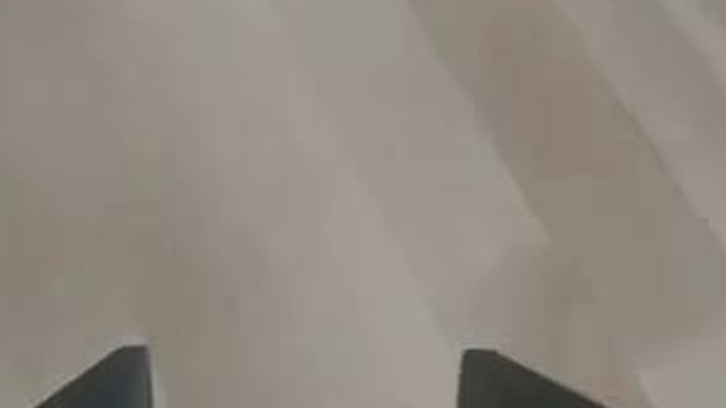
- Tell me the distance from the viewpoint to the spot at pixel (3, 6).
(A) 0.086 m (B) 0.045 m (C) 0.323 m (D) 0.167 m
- (C) 0.323 m
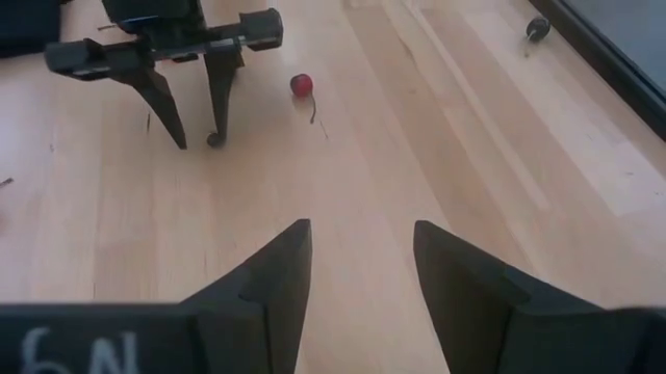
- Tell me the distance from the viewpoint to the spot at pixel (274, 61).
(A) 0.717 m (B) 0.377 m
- (B) 0.377 m
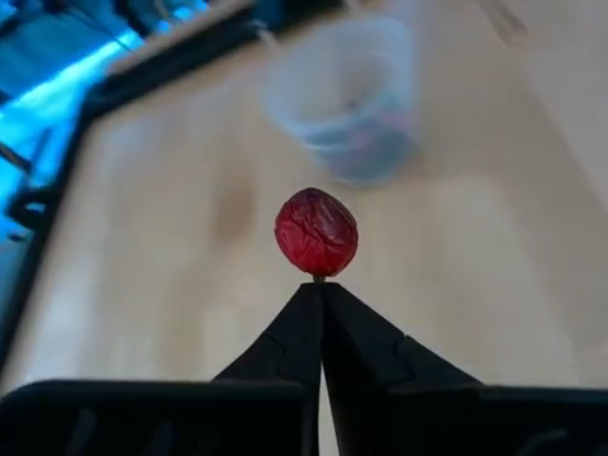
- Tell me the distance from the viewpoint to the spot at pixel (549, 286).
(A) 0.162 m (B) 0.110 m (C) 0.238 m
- (C) 0.238 m
